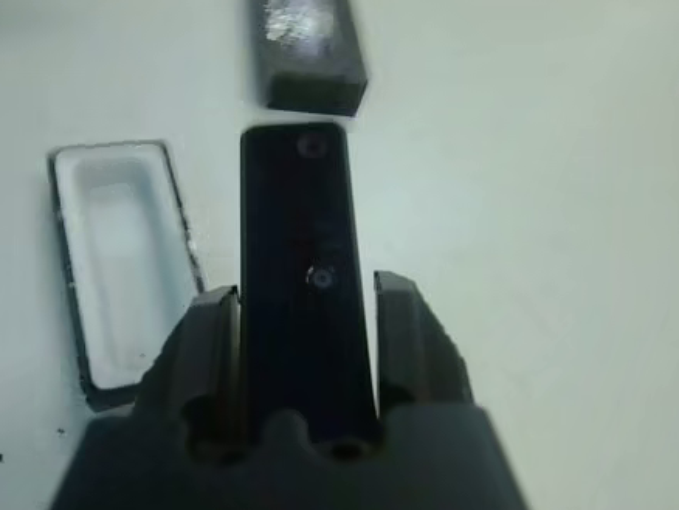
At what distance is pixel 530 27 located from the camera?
37.5 cm

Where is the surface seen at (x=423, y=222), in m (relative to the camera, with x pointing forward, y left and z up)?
(0.257, -0.045, 0.017)

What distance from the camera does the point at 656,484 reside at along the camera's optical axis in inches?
9.02

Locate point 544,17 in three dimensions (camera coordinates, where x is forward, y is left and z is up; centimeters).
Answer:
(38.6, -15.5, 17.9)

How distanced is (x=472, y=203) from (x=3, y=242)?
0.235 meters

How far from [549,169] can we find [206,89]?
0.212 m

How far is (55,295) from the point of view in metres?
0.179

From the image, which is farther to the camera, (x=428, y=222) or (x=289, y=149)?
(x=428, y=222)

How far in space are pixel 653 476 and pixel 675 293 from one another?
11.5 cm

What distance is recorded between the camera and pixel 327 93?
25.8 centimetres

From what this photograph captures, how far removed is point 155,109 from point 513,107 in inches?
8.88

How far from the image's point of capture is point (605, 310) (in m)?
0.268

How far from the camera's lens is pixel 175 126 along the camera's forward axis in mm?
237

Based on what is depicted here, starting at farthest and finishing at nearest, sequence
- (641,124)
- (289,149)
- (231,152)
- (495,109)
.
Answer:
(641,124) > (495,109) > (231,152) > (289,149)

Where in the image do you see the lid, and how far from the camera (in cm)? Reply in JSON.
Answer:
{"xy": [307, 20], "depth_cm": 26.3}

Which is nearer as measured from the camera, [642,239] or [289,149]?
[289,149]

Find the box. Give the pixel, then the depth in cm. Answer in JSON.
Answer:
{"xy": [118, 259], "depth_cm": 18.8}

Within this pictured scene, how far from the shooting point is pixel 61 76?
0.231 meters

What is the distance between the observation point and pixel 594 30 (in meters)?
0.399
